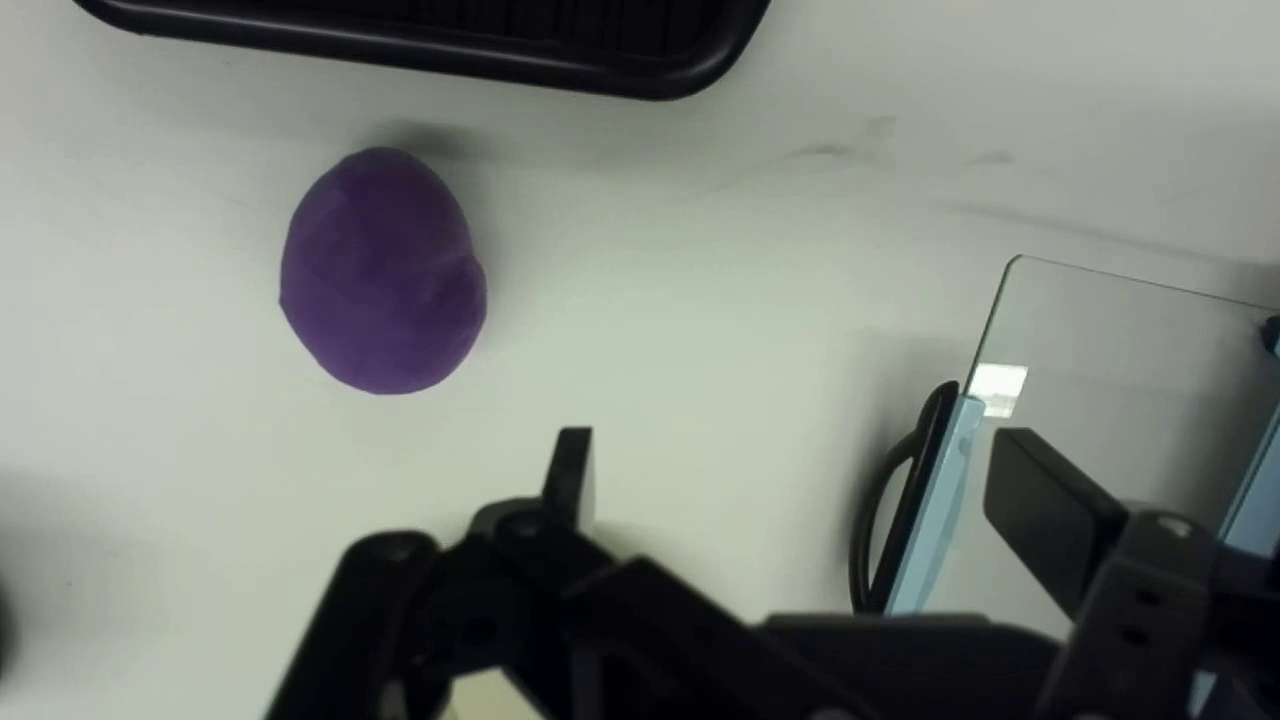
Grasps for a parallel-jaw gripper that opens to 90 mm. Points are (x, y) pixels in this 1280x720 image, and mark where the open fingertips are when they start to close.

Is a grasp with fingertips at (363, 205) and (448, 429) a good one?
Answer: No

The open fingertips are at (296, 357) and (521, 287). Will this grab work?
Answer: Yes

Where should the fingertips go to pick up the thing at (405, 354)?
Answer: [[279, 319], [498, 232]]

